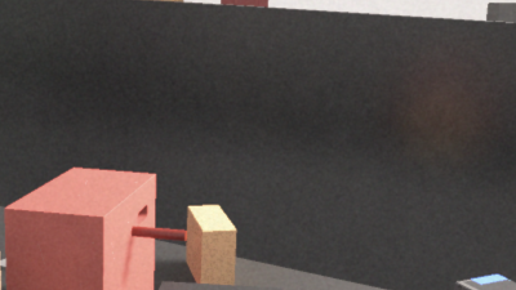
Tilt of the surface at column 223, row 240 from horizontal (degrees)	90°
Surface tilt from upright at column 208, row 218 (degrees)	90°
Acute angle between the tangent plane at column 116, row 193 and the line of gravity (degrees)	90°
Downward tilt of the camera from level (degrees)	12°
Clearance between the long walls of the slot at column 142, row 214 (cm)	1 cm
